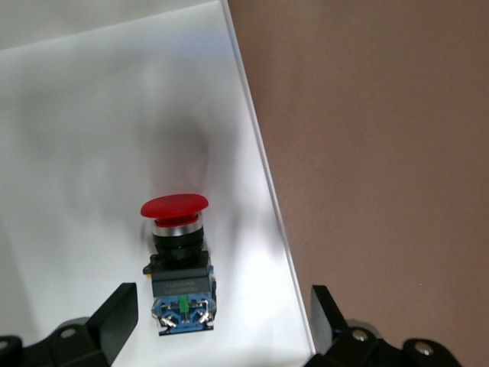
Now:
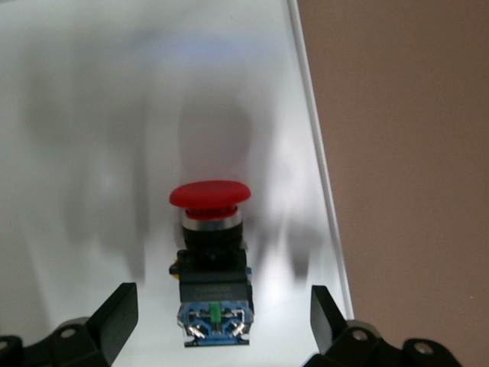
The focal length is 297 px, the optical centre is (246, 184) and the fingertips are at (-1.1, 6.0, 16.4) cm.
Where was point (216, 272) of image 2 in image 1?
[182, 270]
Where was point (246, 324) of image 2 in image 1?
[210, 312]
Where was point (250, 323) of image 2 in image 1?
[213, 311]
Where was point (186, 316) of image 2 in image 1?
[159, 308]
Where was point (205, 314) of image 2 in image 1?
[174, 306]
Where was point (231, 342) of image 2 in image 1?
[198, 328]
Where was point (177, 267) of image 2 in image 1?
[150, 268]
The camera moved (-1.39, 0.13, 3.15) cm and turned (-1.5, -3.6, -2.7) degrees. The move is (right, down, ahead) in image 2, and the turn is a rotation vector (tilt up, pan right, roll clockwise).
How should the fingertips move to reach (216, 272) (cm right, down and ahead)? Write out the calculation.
Match in image 1: (182, 270)
Lens distortion: small
With the camera's turn undone = (182, 270) rotated by (1.5, 3.6, 2.7) degrees = (198, 258)
Disparity in x = 198 − 216 = -18 px
Pixels from centre = 198 − 246 = -48 px
Depth = (focal length × move right − pixels from centre × move ahead) ÷ disparity = (297 × (-1.39) − (-48) × 3.15) ÷ (-18) = (-412.83 − (-151.2)) ÷ (-18) = -261.63 ÷ (-18) = 14.5 cm
Right of the camera = (x − centre x) × depth ÷ focal length = (216 − 246) × 14.5 ÷ 297 = -1.5 cm
Down from the camera = (y − centre y) × depth ÷ focal length = (272 − 184) × 14.5 ÷ 297 = 4.3 cm
Offset = (right, down, depth) − fingertips = (-1.5, 4.3, 14.5) − (-1.1, 6.0, 16.4) = (-0.4, -1.7, -1.9) cm
Would closing now pinch that exact spot? no
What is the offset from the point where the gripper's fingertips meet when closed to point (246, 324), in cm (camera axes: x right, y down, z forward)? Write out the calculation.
Match in image 1: (210, 312)
Lens distortion: small
With the camera's turn undone = (210, 312) rotated by (1.5, 3.6, 2.7) degrees = (223, 301)
Disparity in x = 223 − 246 = -23 px
Pixels from centre = 223 − 246 = -23 px
Depth = (focal length × move right − pixels from centre × move ahead) ÷ disparity = (297 × (-1.39) − (-23) × 3.15) ÷ (-23) = (-412.83 − (-72.45)) ÷ (-23) = -340.38 ÷ (-23) = 14.8 cm
Right of the camera = (x − centre x) × depth ÷ focal length = (246 − 246) × 14.8 ÷ 297 = 0.0 cm
Down from the camera = (y − centre y) × depth ÷ focal length = (324 − 184) × 14.8 ÷ 297 = 7.0 cm
Offset = (right, down, depth) − fingertips = (0.0, 7.0, 14.8) − (-1.1, 6.0, 16.4) = (1.1, 1.0, -1.6) cm
Would closing now pinch that exact spot? yes
